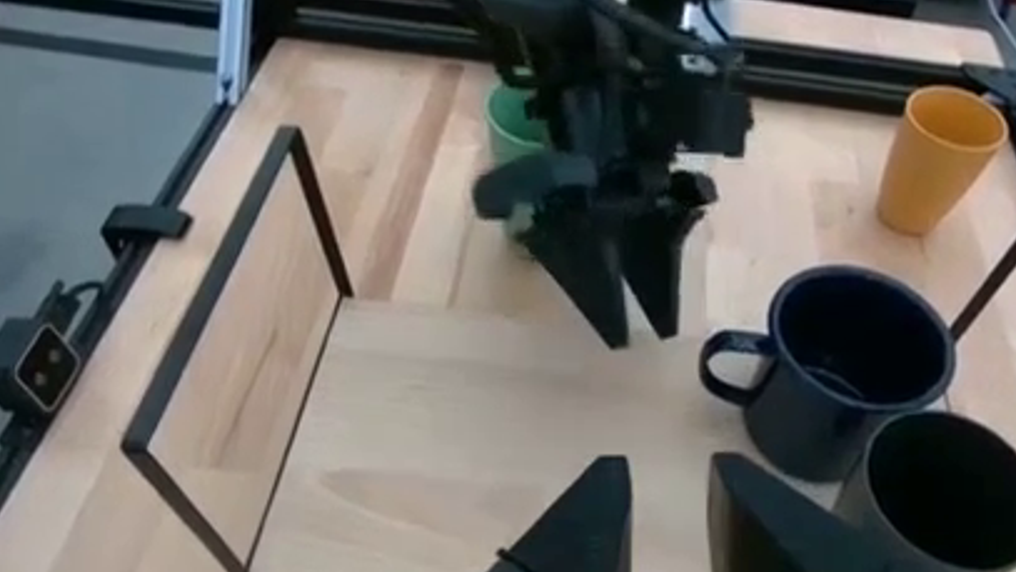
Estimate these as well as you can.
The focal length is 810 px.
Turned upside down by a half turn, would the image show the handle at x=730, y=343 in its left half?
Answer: yes
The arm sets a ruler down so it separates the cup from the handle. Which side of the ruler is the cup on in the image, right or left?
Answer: right
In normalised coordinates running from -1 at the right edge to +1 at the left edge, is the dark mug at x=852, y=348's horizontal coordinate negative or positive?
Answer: negative
